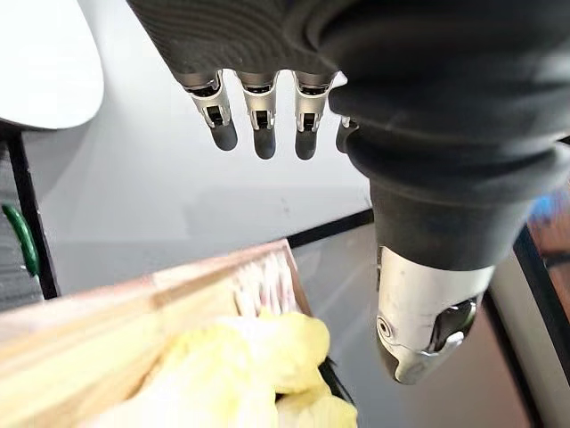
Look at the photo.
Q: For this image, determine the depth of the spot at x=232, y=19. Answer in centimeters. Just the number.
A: 6.3
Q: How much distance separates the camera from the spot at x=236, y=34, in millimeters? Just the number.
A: 69
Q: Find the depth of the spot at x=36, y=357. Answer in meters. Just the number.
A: 0.142
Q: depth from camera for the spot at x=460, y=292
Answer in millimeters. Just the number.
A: 80
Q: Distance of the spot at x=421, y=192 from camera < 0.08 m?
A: Yes.
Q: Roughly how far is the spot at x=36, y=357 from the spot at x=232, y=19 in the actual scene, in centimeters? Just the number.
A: 18.8
